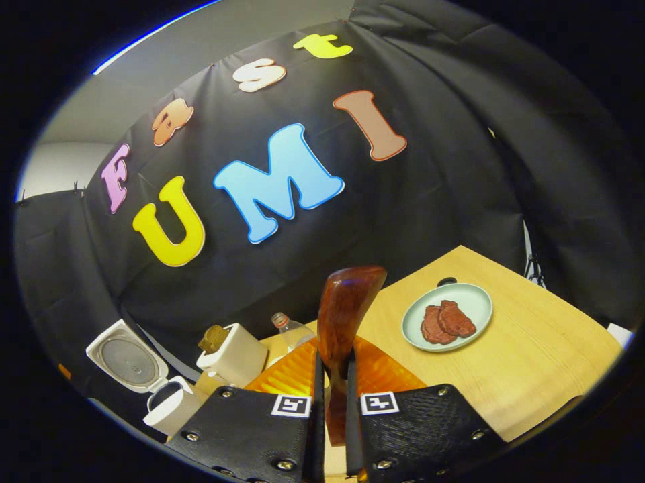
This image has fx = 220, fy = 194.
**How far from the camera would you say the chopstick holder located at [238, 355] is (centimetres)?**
50.0

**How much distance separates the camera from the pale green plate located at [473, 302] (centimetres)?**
35.1

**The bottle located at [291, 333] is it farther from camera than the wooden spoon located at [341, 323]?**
Yes.

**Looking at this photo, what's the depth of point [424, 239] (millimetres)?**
647

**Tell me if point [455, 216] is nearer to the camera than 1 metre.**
Yes.

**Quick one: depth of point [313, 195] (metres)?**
0.631

